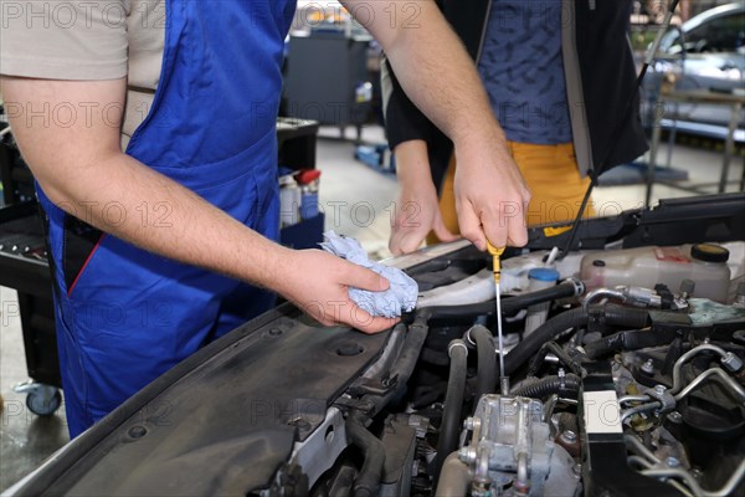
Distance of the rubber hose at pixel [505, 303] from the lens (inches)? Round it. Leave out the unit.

67

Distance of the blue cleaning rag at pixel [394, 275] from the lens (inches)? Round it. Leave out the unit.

61

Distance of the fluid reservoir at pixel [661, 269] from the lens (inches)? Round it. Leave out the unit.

71

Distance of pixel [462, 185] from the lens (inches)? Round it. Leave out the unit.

66

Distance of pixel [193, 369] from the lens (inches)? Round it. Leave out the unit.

58

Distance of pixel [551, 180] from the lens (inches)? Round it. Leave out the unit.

89

